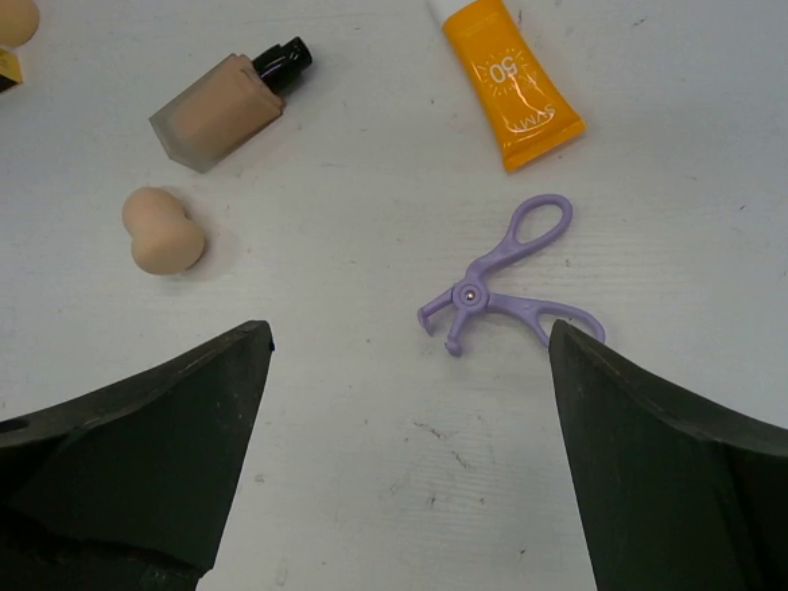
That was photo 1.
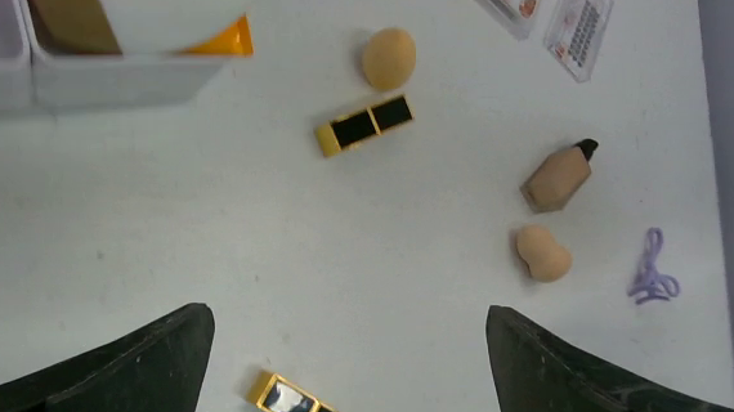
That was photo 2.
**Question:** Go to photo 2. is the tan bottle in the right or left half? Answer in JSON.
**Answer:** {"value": "right"}

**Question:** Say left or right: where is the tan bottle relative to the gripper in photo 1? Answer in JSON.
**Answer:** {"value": "left"}

